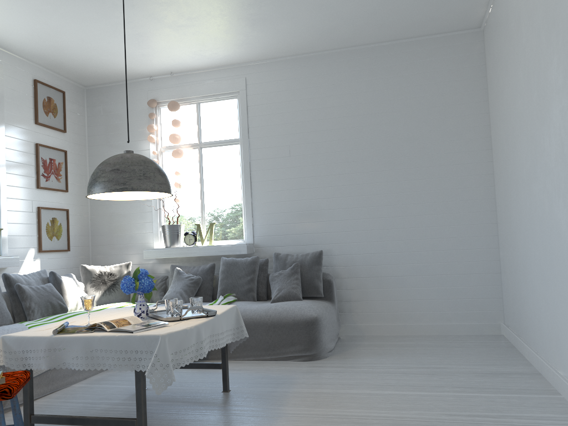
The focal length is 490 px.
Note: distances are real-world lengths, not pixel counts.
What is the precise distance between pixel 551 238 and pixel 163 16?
4316 mm

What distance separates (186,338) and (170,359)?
10.1 inches

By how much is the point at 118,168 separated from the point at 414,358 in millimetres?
3336

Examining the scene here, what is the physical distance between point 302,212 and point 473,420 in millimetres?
3720

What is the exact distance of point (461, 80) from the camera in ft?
19.7

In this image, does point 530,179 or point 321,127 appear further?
point 321,127

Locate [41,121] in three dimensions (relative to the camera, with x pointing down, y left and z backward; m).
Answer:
(-1.30, 3.14, -6.37)

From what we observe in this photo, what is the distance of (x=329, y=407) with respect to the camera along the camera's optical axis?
354 centimetres

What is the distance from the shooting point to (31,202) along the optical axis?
20.2 ft

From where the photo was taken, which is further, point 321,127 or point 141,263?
point 141,263

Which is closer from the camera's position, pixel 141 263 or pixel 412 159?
pixel 412 159

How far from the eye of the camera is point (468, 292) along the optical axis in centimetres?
591

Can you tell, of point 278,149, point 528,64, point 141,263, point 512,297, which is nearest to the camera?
point 528,64

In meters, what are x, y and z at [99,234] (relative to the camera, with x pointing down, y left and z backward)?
(0.18, 2.70, -7.20)

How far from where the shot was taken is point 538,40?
3656 mm

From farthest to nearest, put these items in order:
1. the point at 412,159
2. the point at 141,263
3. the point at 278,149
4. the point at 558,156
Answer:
the point at 141,263, the point at 278,149, the point at 412,159, the point at 558,156

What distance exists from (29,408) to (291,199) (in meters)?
4.13

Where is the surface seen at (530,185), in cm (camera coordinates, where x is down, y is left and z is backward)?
(-31, -209, -418)

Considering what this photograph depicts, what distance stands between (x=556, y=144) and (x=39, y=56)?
582cm

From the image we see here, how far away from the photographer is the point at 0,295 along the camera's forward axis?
495 centimetres

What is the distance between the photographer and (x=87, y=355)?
2824 mm

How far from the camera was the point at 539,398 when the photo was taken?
11.5 ft

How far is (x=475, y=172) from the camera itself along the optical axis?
5938mm
